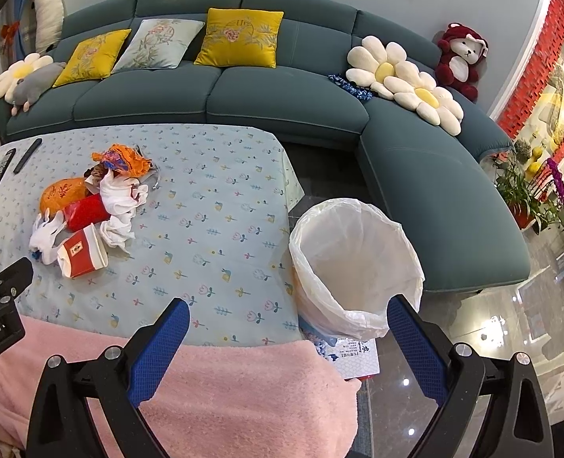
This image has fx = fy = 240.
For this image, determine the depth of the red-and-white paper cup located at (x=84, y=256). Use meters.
0.293

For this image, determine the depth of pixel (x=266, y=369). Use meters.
0.250

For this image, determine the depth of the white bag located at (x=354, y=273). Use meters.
0.567

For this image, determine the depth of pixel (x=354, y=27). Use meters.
1.125

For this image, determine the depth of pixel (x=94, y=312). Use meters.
0.274

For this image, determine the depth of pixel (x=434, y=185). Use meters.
0.699

